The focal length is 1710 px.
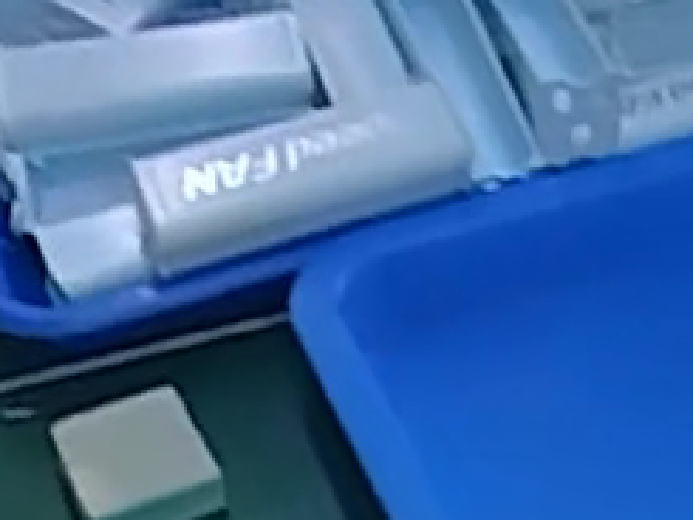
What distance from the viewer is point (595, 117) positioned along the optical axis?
55.3 cm

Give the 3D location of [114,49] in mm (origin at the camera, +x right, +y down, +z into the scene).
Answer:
(-79, -72, 588)

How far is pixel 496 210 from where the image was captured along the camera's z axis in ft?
1.767

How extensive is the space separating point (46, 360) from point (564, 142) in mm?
177

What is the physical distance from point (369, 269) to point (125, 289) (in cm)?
7.4

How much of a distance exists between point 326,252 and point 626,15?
150mm

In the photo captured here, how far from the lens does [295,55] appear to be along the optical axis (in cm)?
60.1

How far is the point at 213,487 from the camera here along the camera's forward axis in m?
0.476

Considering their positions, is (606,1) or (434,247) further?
(606,1)

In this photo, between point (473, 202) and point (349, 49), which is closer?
point (473, 202)

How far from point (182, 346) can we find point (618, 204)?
0.145m

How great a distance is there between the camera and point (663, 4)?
23.83 inches

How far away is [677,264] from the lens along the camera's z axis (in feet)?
1.788

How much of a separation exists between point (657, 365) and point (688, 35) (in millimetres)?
136

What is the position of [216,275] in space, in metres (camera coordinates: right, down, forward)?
(-0.040, 0.005, 0.530)

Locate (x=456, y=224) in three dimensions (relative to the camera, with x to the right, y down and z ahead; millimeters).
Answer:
(35, -11, 534)

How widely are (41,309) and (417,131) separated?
0.416 ft

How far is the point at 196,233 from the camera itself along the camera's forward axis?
525 millimetres

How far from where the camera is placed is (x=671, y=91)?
0.597m

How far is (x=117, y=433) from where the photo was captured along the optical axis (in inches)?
19.20
